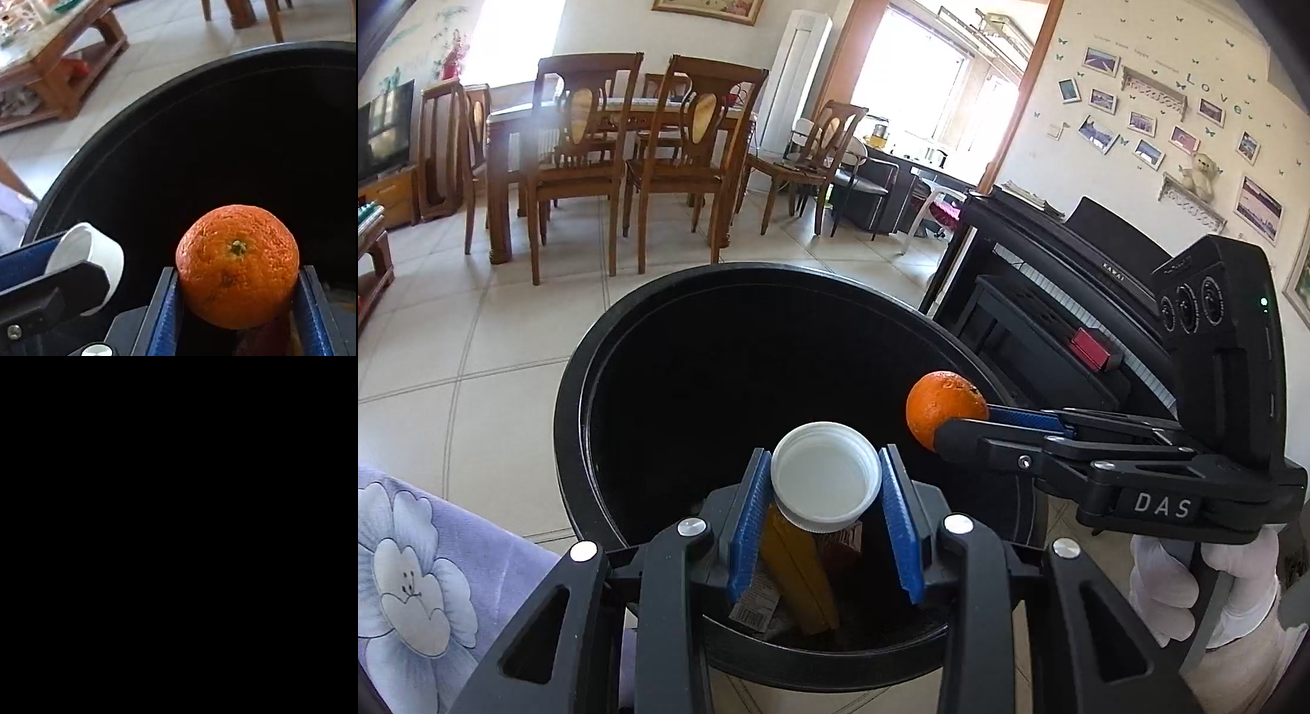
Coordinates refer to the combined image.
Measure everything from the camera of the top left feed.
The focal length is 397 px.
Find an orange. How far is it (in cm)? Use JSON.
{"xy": [237, 264], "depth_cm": 11.1}
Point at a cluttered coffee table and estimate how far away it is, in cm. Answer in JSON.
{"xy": [41, 54], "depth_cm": 177.1}
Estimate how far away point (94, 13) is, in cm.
212.4
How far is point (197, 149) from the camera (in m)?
0.299
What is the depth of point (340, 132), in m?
0.267
